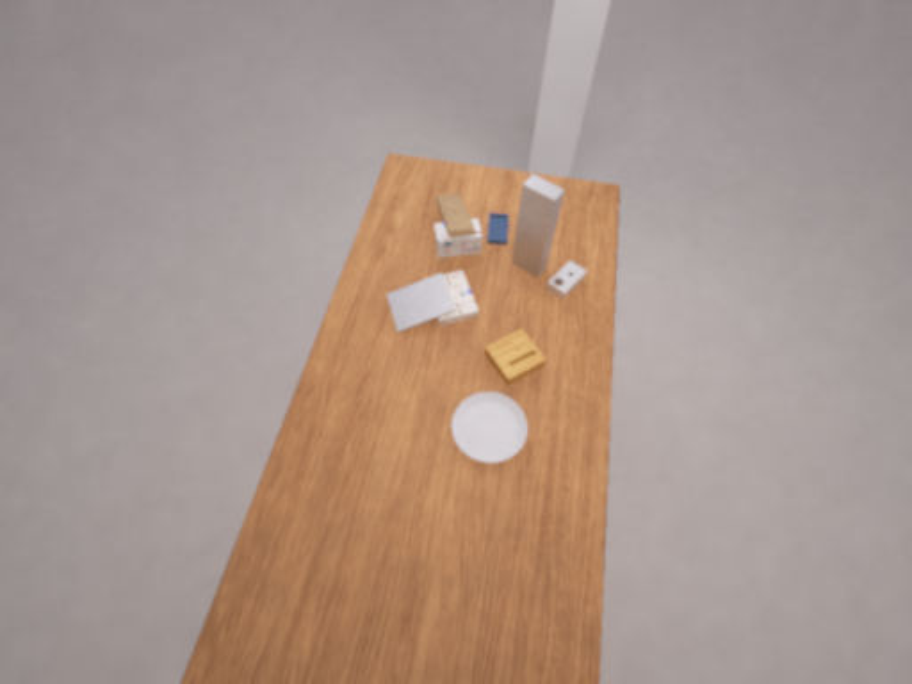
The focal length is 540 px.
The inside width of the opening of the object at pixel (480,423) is 13.3 cm.
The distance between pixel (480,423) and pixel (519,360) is 14.8 cm.
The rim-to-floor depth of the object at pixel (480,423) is 1.0 cm.
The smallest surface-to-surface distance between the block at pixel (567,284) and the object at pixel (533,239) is 3.2 cm.
